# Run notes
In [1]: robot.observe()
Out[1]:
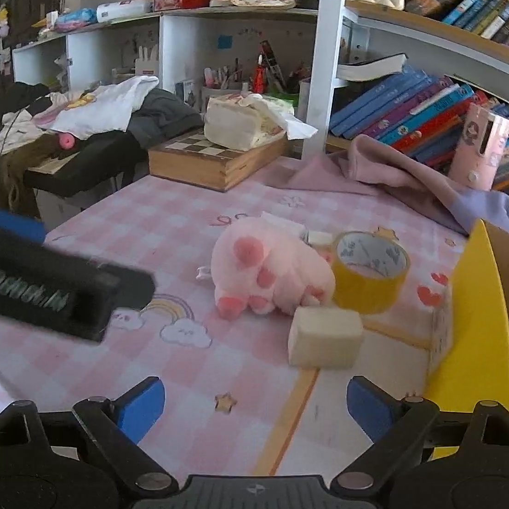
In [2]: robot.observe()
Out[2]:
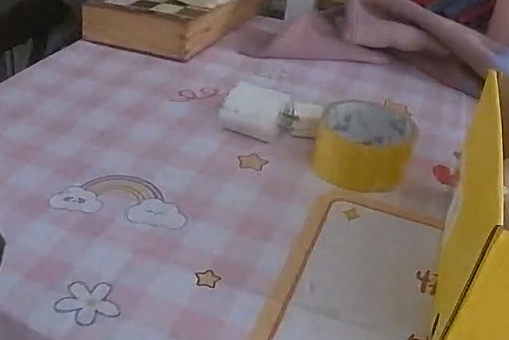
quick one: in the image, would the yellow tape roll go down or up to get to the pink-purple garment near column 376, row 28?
Up.
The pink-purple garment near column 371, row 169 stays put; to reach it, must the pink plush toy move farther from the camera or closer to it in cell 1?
Farther.
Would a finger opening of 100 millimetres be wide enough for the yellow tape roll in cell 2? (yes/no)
Yes.
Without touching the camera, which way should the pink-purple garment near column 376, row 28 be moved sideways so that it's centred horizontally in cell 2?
Left.
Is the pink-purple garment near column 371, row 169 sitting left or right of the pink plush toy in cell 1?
Right.
